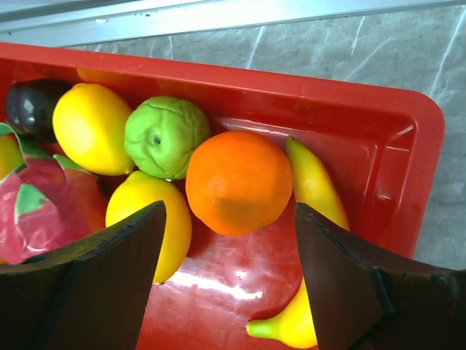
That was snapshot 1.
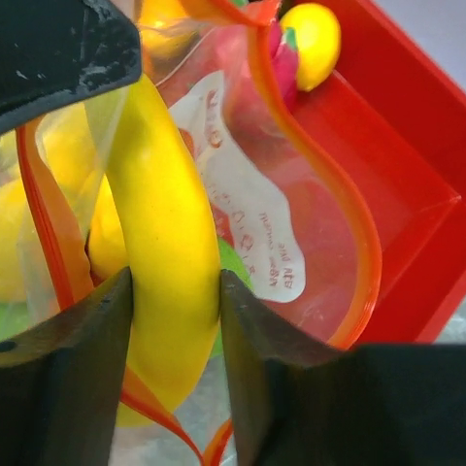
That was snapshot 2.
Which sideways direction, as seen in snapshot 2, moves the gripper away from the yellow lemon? Left.
